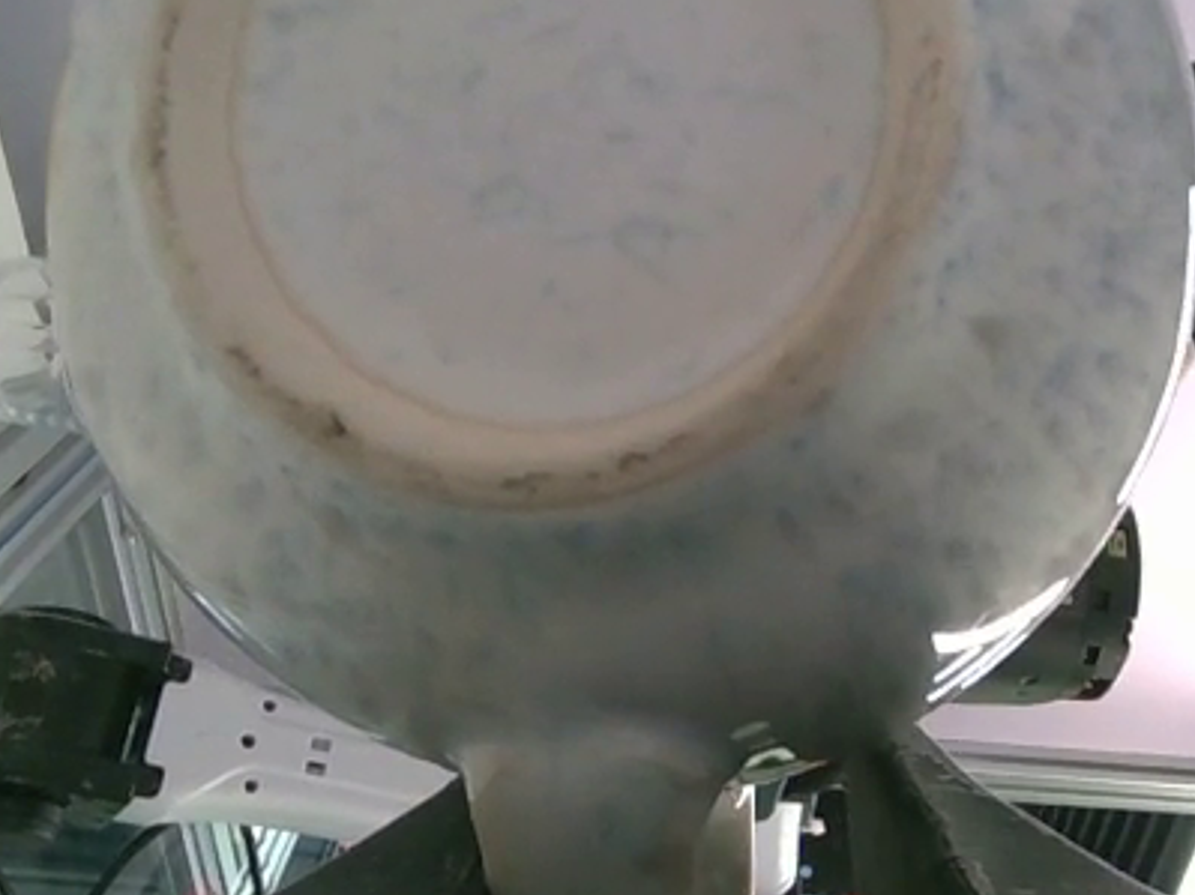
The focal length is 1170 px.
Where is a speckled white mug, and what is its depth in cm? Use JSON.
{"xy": [624, 276], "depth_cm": 6.7}
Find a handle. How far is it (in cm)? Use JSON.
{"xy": [612, 830], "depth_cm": 8.1}
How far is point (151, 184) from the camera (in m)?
0.073
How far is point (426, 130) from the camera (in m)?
0.068
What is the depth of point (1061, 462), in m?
0.075
